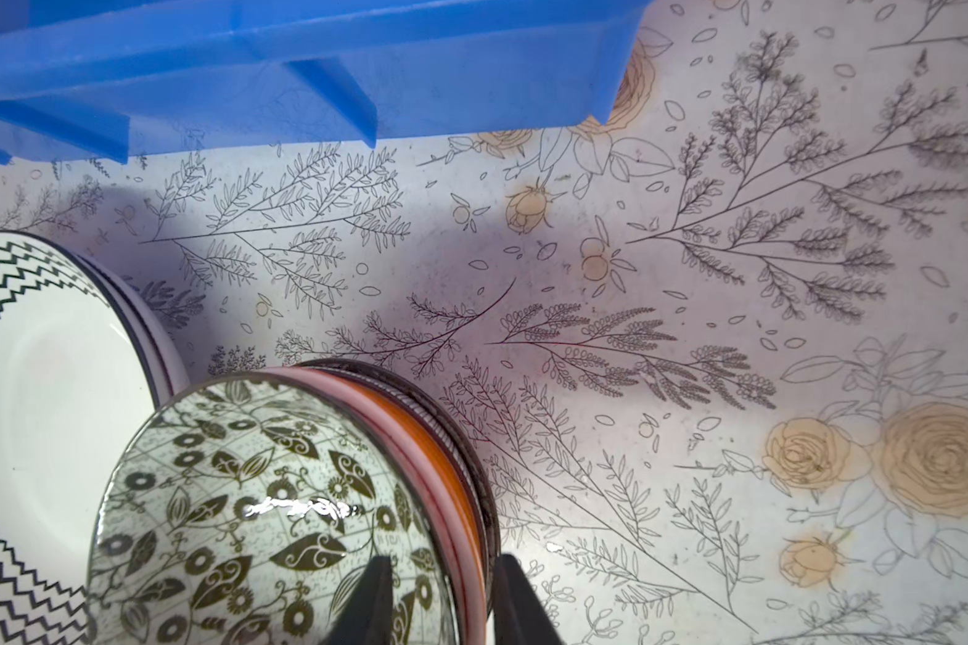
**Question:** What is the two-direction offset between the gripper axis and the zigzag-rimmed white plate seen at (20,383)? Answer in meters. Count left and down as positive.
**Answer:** [0.254, 0.046]

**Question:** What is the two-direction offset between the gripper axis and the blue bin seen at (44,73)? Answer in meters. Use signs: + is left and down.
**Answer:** [0.124, -0.100]

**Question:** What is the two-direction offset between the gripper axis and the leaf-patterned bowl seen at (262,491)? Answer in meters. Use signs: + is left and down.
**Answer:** [0.065, 0.027]

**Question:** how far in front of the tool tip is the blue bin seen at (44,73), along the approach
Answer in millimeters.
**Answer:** 93

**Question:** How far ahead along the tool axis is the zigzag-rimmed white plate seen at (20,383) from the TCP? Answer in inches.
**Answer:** 6.2

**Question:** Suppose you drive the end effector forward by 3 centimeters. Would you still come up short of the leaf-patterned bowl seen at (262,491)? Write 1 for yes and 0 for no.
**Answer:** 1

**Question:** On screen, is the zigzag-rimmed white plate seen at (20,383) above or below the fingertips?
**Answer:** above

